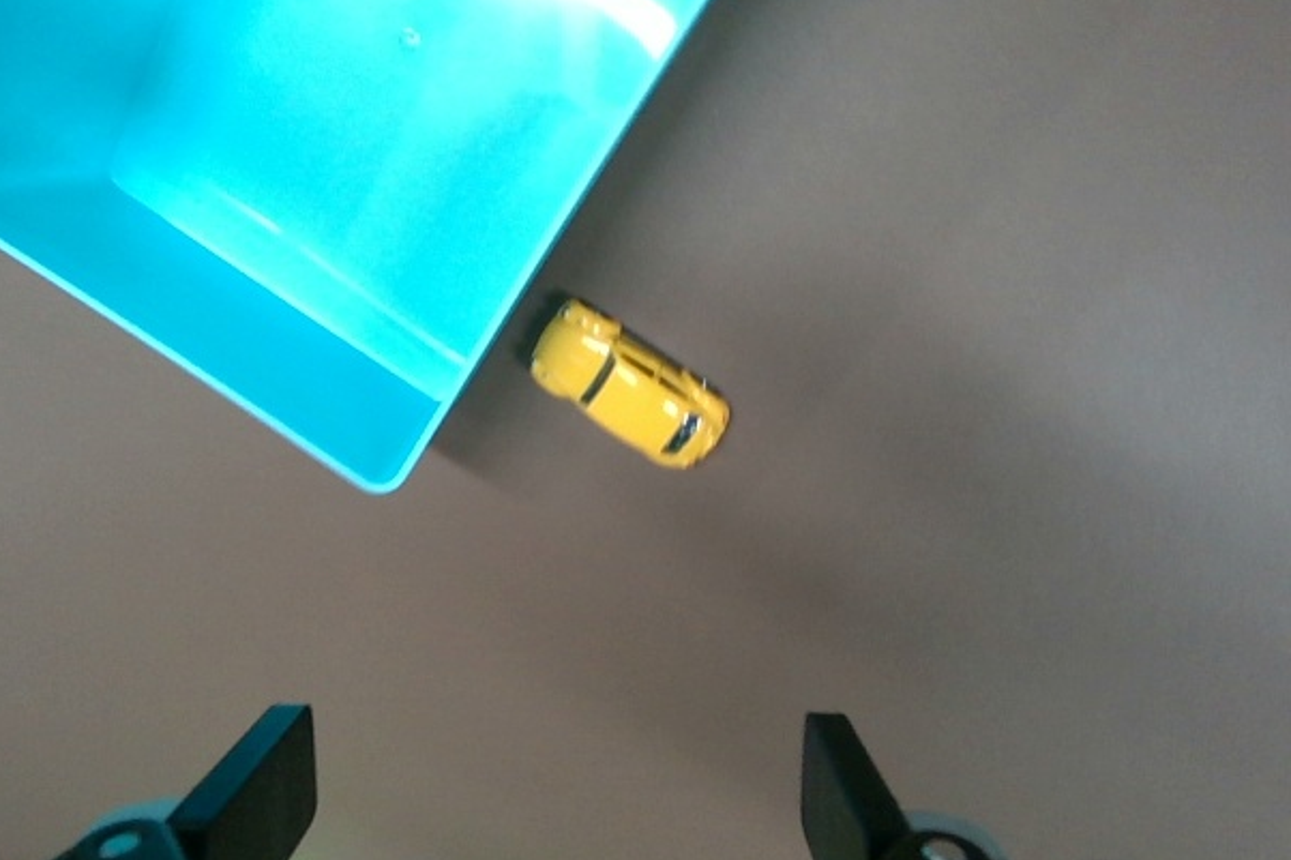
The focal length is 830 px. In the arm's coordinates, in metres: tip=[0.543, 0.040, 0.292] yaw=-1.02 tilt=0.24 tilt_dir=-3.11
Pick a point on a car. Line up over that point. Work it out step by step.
Car: at (659, 408)
Where the gripper would land: (653, 414)
Offset right in the image ≈ 0.003 m
Offset up in the image ≈ 0.003 m
Image right, in the arm's axes = (cos(yaw), sin(yaw)) = (cos(-1.02), sin(-1.02)) = (0.523, -0.852)
Image up, in the arm's axes = (-sin(yaw), cos(yaw)) = (0.852, 0.523)
Move = offset right × image right + offset up × image up = 0.003 × (0.523, -0.852) + 0.003 × (0.852, 0.523) = (0.004, -0.001) m
New position = tip + move = (0.543, 0.040) + (0.004, -0.001) = (0.547, 0.039) m
Length of the move = √(0.004² + (-0.001)²) = 0.004 m
Lined up already (within 0.02 m)? 0.004 < 0.02, so yes
